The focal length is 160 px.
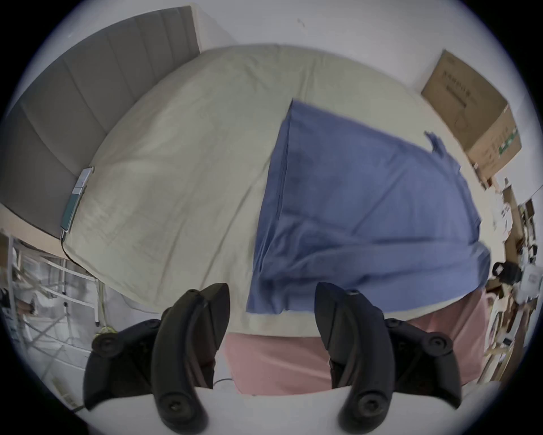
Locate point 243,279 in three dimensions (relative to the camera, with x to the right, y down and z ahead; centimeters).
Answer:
(-3.0, 6.4, 16.0)

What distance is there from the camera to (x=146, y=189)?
0.19m

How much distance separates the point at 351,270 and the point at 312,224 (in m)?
0.07

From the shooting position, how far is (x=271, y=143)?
22.8 cm

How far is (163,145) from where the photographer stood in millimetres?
223

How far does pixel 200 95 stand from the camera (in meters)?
0.28

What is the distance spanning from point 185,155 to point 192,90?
0.852 feet

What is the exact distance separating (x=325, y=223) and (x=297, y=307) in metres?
0.10

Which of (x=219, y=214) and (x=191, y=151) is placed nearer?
(x=219, y=214)

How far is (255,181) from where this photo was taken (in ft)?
0.66

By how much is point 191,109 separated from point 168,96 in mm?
151

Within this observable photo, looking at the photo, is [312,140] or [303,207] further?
[312,140]

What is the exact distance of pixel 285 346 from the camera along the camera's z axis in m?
0.14

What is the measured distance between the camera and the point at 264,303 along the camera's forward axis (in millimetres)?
152

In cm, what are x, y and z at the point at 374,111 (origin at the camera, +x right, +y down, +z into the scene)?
(26.8, -28.1, 30.5)

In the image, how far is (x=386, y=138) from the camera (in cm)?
26.5

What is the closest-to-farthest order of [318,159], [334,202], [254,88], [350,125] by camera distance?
[334,202] < [318,159] < [350,125] < [254,88]

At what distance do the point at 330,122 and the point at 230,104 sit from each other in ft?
0.67

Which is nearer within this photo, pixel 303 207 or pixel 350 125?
pixel 303 207

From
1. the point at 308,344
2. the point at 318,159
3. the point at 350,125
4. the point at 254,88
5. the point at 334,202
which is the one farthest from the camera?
the point at 254,88

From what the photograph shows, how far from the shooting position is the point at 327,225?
0.19 meters

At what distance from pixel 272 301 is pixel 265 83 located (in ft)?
1.47

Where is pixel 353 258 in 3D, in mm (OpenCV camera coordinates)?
(97, 48, 172)
